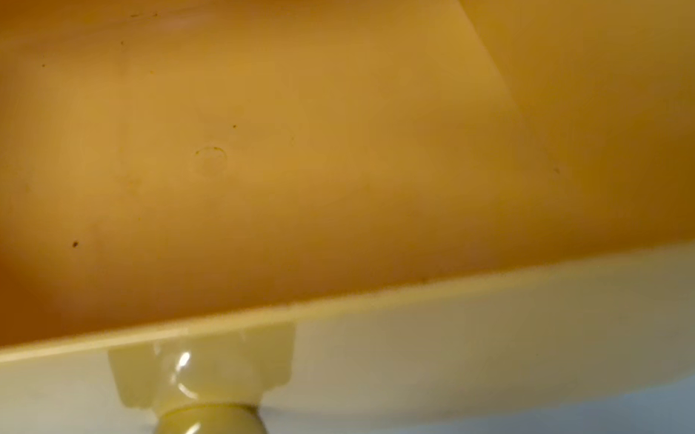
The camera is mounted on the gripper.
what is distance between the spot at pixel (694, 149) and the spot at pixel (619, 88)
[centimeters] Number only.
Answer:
2.3
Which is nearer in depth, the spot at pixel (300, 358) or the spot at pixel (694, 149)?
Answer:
spot at pixel (300, 358)
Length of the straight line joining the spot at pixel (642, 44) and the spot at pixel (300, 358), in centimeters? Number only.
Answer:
10.4
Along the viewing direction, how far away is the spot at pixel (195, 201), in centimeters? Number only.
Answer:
15.9
